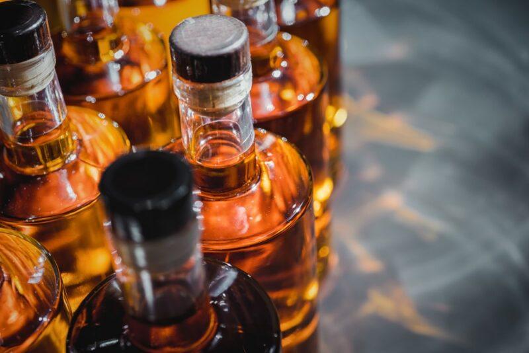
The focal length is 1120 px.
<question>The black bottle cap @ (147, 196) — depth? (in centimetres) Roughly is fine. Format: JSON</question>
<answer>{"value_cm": 41}</answer>
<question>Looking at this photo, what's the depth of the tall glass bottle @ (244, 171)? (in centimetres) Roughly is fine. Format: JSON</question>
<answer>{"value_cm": 55}</answer>
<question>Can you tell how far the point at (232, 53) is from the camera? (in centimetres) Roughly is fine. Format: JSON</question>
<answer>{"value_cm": 49}</answer>
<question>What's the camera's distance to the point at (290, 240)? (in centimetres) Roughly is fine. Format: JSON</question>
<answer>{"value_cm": 56}</answer>
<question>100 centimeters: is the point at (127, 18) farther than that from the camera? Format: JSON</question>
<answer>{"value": false}</answer>
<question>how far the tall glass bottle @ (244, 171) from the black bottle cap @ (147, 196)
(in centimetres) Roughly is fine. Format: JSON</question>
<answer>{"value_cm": 14}</answer>
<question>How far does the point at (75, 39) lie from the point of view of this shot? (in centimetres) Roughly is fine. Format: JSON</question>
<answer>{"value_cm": 63}</answer>
